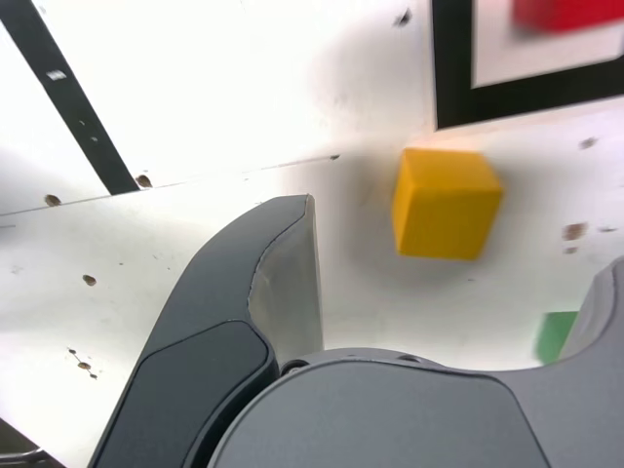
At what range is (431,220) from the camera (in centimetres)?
17.4

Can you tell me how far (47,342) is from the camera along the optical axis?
0.325 m

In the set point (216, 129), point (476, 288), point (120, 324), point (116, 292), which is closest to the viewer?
point (216, 129)

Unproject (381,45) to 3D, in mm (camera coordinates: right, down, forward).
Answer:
(32, -84, 169)

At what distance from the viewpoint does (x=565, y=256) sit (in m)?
0.231

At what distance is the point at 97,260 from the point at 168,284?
0.050 metres

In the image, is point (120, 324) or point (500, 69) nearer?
point (500, 69)

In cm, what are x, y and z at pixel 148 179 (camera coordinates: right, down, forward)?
(-9.3, -3.2, 21.9)

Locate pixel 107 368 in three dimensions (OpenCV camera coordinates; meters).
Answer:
(-0.182, 0.121, 0.341)

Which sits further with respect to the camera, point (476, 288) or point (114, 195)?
point (476, 288)

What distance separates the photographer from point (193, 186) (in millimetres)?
220

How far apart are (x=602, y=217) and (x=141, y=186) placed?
26.4 centimetres

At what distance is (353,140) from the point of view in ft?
0.644

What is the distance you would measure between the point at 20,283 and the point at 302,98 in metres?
0.254

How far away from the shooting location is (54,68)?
18.5 cm

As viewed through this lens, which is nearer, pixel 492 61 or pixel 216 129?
pixel 492 61

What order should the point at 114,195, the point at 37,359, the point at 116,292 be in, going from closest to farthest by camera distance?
1. the point at 114,195
2. the point at 116,292
3. the point at 37,359

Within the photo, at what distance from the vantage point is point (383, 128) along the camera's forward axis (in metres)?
0.191

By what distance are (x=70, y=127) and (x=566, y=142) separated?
0.847ft

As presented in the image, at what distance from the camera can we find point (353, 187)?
0.698 feet

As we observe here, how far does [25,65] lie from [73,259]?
129mm

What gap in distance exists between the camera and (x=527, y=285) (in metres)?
0.247

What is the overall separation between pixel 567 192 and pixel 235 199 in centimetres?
18.5
